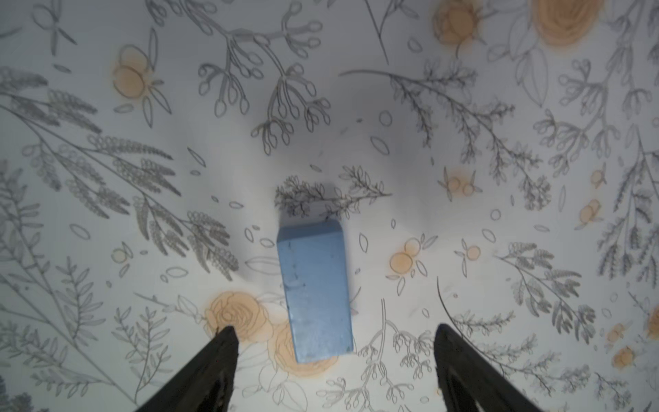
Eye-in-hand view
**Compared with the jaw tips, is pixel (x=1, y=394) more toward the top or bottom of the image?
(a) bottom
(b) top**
a

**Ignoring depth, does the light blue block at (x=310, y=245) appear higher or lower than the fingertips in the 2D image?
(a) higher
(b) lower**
a

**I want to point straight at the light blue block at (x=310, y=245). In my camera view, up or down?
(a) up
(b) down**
a

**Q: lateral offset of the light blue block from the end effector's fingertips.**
left: 10 mm

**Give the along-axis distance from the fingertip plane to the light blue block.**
18 mm

